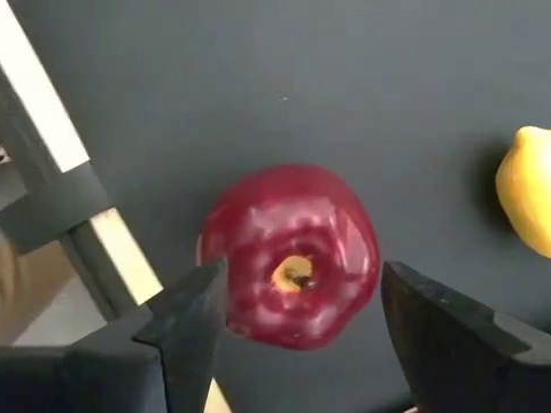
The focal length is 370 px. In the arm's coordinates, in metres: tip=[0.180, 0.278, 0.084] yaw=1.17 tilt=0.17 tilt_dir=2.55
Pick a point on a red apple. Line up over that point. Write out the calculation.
Red apple: pixel (289, 255)
Spot straight below the gripper: (306, 259)
Gap right in the picture ≈ -0.005 m
Gap up in the picture ≈ 0.001 m
Picture right, in the arm's axes = (cos(yaw), sin(yaw)) = (cos(1.17), sin(1.17)) = (0.390, 0.921)
Picture up, in the arm's axes = (-sin(yaw), cos(yaw)) = (-0.921, 0.390)
Move = gap right × picture right + gap up × picture up = -0.005 × (0.390, 0.921) + 0.001 × (-0.921, 0.390) = (-0.003, -0.004) m
Target = tip + move = (0.180, 0.278) + (-0.003, -0.004) = (0.177, 0.274) m
Distance to move = √((-0.003)² + (-0.004)²) = 0.005 m
Already lined up (within 0.02 m)? 0.005 < 0.02, so yes
